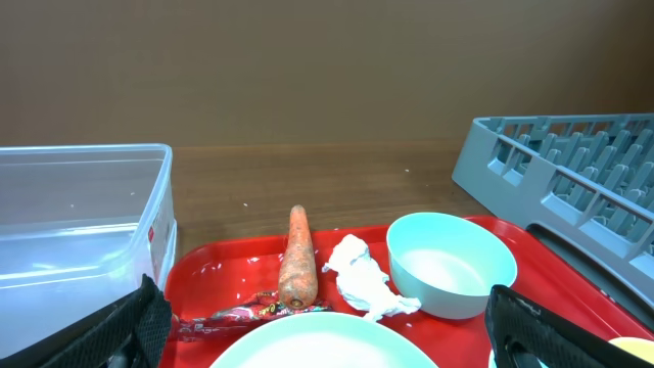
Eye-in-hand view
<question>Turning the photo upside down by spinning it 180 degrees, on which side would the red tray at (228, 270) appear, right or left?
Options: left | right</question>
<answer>right</answer>
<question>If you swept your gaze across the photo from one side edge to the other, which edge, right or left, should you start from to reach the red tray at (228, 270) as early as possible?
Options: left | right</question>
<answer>left</answer>
